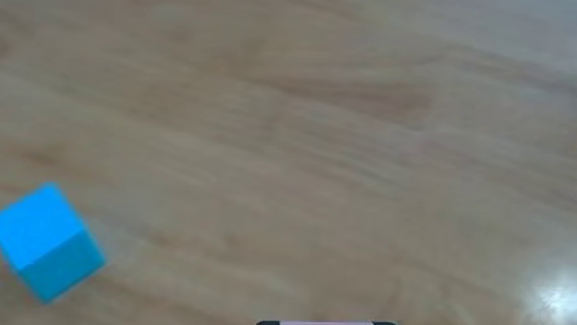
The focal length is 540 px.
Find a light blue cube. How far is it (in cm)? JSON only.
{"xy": [46, 243], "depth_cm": 21.0}
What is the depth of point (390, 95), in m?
0.297
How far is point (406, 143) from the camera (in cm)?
27.7
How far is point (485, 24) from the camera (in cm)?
33.1
